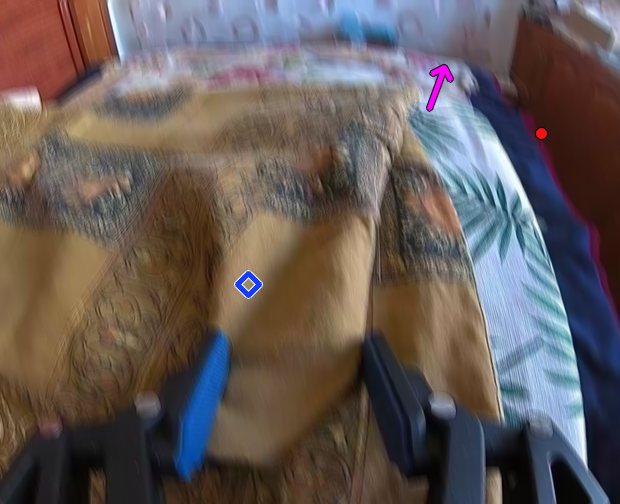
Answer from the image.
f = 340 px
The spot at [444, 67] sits 3.2 feet from the camera.
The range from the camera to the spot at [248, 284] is 0.4 feet.
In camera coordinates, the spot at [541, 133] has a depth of 4.2 feet.
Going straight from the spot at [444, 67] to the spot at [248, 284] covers 3.8 feet.
